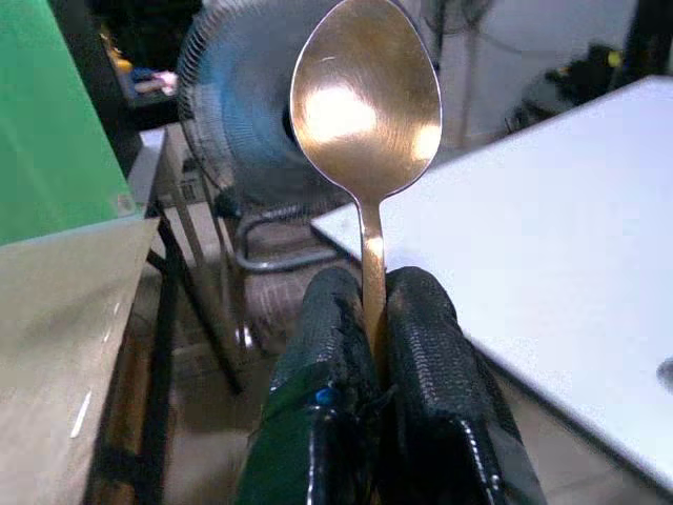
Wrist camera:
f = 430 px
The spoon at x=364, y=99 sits 11.7 centimeters from the camera.
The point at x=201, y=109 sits 73.9 centimeters from the camera.
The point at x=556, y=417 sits 26.1 centimeters from the camera.
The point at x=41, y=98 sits 43.3 centimeters from the camera.
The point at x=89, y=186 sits 49.2 centimeters from the camera.
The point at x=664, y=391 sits 25.6 centimeters from the camera.
